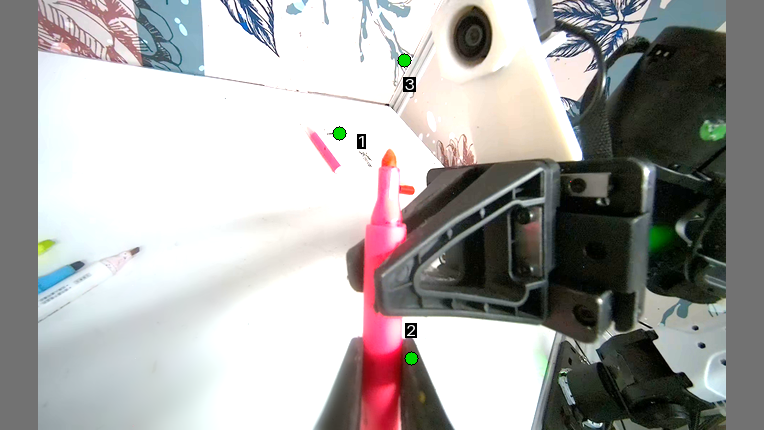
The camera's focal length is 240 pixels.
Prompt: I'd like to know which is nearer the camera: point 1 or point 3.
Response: point 1

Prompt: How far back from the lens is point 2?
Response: approx. 8 centimetres

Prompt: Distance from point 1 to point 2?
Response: approx. 52 centimetres

